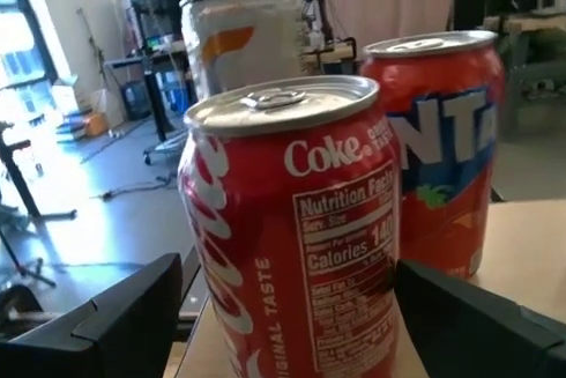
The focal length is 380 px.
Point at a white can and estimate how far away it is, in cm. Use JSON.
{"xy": [237, 46], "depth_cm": 16.2}
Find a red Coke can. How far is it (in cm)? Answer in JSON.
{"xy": [289, 231], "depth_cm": 8.6}
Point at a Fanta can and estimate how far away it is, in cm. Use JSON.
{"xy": [440, 138], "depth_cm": 15.6}
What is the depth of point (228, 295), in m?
0.10
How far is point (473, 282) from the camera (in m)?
0.20
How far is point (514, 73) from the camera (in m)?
2.60
